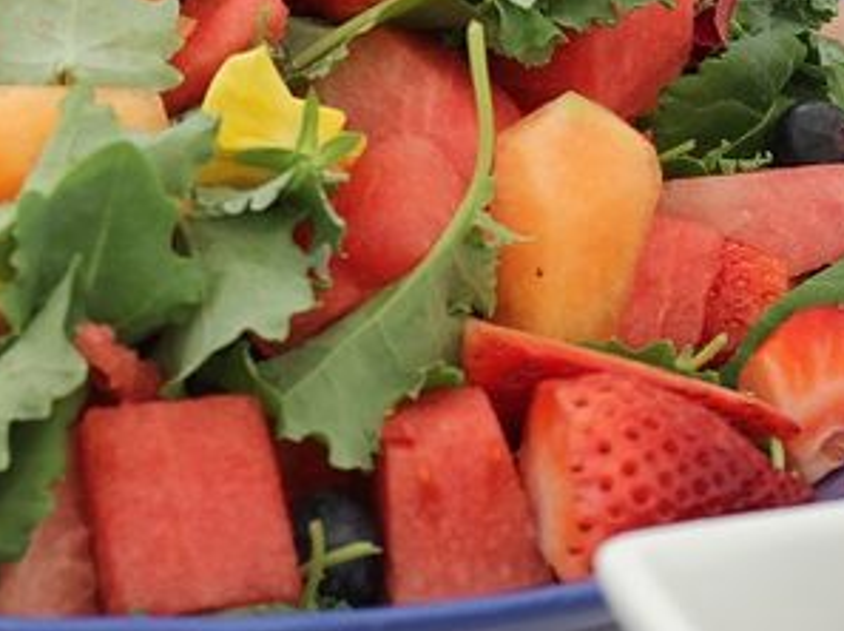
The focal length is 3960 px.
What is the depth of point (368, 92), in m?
0.620
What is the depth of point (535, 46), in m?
0.622
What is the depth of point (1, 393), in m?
0.554
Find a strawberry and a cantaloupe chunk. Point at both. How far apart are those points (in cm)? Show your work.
Strawberry: pixel (635, 464), depth ~ 56.3 cm
Cantaloupe chunk: pixel (572, 217), depth ~ 60.5 cm
Gap across the image ~ 3.3 cm
Depth gap = 60.5 - 56.3 = 4.2 cm
Straight-line distance = sqrt(gap across the image**2 + depth gap**2) = sqrt(3.3**2 + 4.2**2) = 5.3 cm
